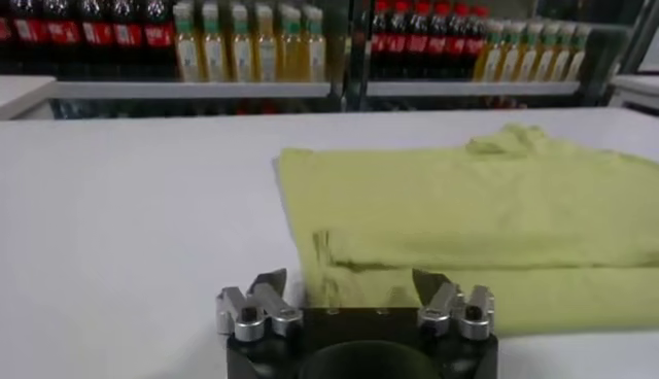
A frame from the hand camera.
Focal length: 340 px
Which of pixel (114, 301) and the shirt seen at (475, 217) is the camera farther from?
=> The shirt seen at (475, 217).
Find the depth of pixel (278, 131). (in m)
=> 0.489 m.
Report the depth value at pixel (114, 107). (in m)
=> 1.093 m.
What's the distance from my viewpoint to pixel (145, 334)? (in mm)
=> 202 mm.
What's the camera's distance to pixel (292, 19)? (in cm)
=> 96.5 cm.
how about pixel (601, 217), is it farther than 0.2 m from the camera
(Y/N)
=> Y.
